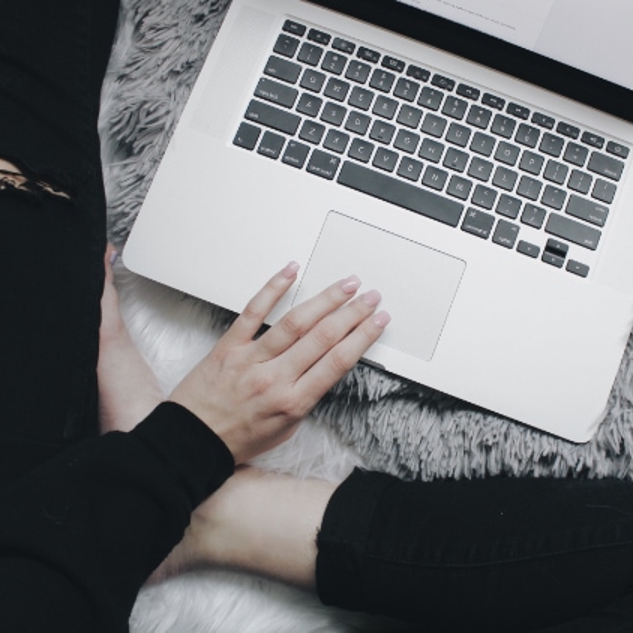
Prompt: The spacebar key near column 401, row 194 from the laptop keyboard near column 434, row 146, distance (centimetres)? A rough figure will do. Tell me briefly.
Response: Best guess: 4 cm.

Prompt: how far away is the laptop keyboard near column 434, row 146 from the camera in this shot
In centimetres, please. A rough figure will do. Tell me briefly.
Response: About 73 cm.

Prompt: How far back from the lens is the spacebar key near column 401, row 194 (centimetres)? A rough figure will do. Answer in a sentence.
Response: That's 72 cm.

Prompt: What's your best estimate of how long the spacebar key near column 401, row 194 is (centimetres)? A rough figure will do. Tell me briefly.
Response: close to 9 cm

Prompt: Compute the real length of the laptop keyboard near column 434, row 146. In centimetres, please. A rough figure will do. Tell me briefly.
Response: Around 26 cm, longest side.

